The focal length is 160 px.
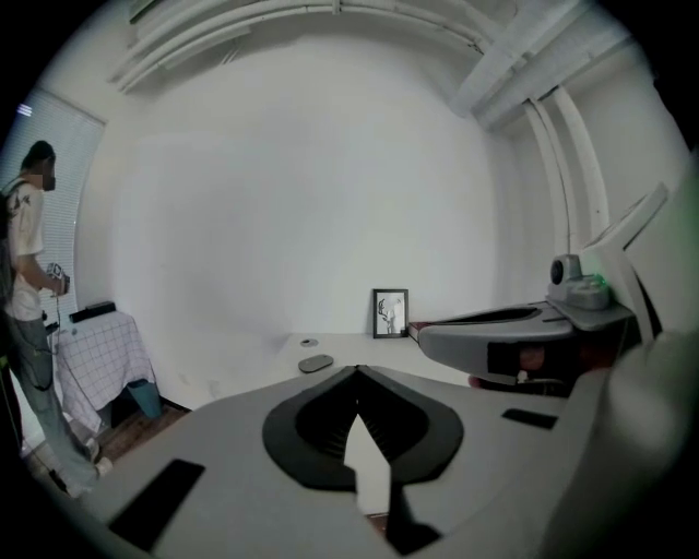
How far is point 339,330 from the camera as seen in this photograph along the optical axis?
2.271 ft

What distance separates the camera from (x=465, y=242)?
0.69m

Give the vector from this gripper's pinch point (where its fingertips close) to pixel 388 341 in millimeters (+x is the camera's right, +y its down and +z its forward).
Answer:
(140, 184, 515)

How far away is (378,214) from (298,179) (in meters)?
0.37

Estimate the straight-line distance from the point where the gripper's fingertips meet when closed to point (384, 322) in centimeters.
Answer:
57.9

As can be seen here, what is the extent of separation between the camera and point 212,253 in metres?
0.62

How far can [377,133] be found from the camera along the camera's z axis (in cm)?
60.7

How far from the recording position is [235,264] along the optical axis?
637mm

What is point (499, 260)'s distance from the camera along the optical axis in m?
0.71

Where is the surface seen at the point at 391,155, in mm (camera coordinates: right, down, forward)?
(182, -566, 623)

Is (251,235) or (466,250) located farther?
(466,250)

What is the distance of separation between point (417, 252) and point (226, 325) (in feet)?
3.09

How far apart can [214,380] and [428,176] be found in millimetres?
1534

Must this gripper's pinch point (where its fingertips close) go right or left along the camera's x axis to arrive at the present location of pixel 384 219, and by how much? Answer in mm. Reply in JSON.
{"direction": "right", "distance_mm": 134}

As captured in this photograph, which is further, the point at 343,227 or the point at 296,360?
the point at 343,227

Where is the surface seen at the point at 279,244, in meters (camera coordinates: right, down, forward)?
(-0.297, -0.155, 0.640)

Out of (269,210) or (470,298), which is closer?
(269,210)

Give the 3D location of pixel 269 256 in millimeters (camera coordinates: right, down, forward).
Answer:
(-341, -107, 643)

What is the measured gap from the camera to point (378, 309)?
667 millimetres

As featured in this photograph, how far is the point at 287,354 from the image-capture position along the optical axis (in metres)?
0.51

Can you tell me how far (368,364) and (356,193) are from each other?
0.64 m

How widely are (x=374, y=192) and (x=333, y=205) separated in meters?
0.18

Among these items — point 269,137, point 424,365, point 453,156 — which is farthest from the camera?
point 453,156

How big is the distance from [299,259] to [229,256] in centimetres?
32.9

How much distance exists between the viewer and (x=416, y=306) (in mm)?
702

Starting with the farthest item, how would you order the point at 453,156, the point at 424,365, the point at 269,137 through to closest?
the point at 453,156 > the point at 269,137 > the point at 424,365

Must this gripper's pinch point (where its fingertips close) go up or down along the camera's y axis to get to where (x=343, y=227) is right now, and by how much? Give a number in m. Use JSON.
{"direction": "up", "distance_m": 0.272}
